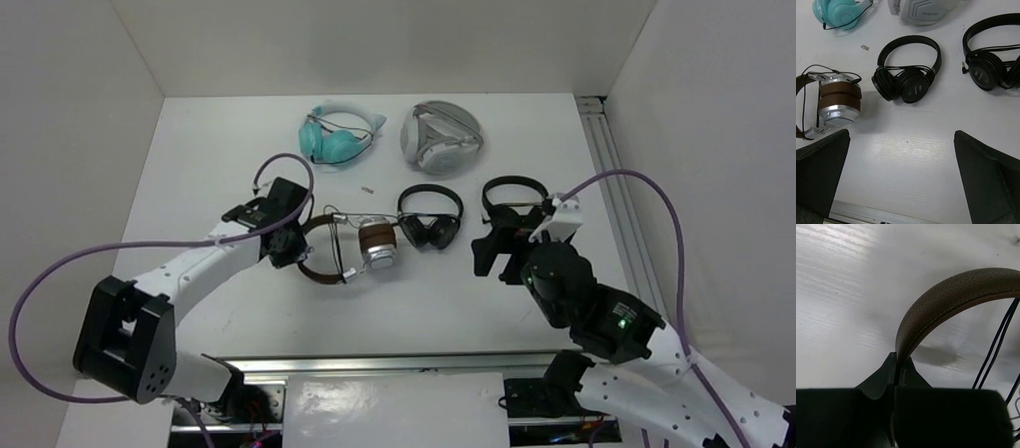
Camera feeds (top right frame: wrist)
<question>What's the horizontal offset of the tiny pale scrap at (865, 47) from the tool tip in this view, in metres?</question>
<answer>0.114 to the left</answer>
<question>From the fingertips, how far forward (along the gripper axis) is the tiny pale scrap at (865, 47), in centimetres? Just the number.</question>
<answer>37.0</answer>
